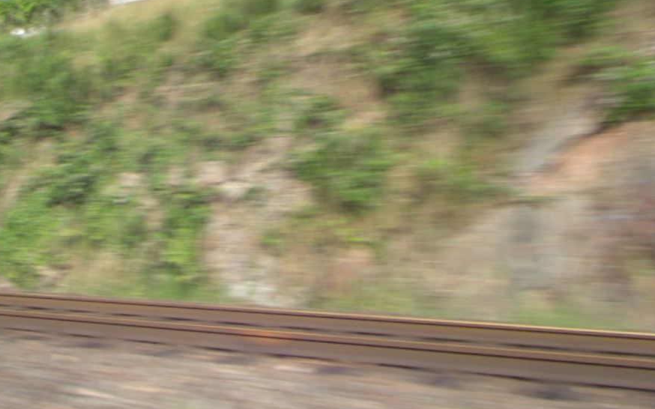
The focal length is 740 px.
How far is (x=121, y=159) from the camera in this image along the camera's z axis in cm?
1099

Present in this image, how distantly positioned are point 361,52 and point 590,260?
13.2 feet

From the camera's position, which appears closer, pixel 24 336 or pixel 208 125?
pixel 24 336

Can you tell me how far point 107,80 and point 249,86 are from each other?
2509 mm

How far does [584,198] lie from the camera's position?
335 inches

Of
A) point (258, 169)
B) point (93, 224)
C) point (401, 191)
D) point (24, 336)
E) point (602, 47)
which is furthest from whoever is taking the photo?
point (93, 224)

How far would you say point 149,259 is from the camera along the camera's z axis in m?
10.5

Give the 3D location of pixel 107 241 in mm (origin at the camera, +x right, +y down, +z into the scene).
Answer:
(-3402, 555, 11004)

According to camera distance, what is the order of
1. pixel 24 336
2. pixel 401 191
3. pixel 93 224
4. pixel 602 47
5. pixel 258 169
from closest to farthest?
1. pixel 24 336
2. pixel 602 47
3. pixel 401 191
4. pixel 258 169
5. pixel 93 224

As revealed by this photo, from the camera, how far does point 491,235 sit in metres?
8.70

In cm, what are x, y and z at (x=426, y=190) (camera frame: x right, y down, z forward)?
(114, -15, 920)

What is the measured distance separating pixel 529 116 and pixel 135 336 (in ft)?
17.6

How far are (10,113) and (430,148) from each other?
24.7 feet

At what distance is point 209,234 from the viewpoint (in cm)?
1009

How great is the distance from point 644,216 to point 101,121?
7.75 m

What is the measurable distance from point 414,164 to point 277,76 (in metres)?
2.47

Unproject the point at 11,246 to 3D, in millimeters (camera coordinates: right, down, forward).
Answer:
(-5227, 662, 11537)

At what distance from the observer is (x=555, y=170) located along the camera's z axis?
8.76m

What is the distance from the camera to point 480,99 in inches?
374

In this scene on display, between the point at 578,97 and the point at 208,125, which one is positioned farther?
the point at 208,125

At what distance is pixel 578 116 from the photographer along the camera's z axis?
8669mm

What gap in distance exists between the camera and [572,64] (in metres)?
8.94

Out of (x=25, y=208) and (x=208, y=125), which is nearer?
(x=208, y=125)
